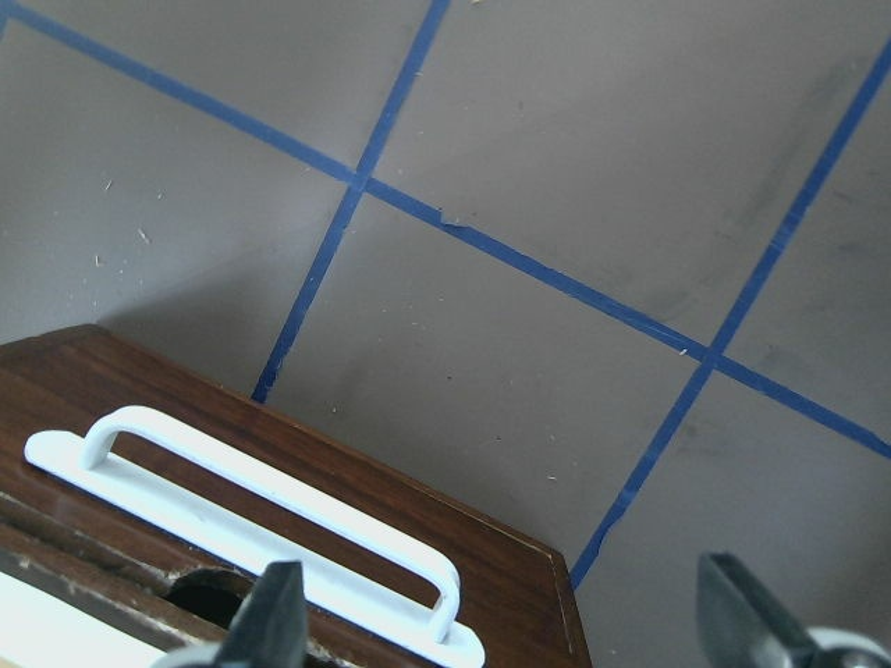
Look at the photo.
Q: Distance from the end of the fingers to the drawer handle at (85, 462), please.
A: 18.4 cm
